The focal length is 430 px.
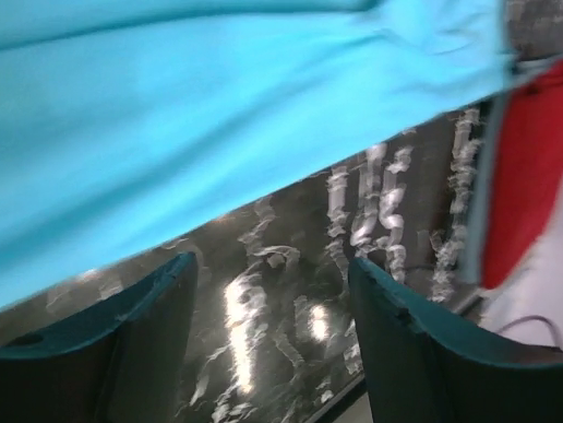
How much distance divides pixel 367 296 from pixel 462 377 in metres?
0.064

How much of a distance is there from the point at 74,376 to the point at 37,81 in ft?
0.503

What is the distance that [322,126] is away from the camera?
284mm

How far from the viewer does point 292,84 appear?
255 millimetres

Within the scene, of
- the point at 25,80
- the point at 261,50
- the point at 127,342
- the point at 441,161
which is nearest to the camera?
the point at 127,342

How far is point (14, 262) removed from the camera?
191mm

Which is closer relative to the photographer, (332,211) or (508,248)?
(332,211)

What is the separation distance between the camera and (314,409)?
0.425m

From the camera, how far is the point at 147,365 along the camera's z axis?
0.315 feet

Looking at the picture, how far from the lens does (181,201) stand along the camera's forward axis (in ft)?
0.754

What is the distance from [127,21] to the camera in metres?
0.187

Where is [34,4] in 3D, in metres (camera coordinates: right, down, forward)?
(-0.098, -0.081, 0.165)

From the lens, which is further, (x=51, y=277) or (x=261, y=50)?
(x=261, y=50)

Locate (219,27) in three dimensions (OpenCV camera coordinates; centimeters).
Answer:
(-3.1, -9.3, 21.4)

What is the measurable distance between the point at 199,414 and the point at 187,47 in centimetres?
25.3

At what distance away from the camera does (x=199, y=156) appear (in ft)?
0.754

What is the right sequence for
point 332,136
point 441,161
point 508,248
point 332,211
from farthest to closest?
1. point 508,248
2. point 441,161
3. point 332,211
4. point 332,136

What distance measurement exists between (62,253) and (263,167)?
0.121 m

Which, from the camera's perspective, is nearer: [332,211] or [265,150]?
[265,150]

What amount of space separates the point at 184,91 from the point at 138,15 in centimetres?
4.0

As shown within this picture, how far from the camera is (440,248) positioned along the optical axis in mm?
495

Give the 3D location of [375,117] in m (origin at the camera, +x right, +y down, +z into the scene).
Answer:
(0.070, -0.070, 0.317)

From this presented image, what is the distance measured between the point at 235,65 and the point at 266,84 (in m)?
0.024
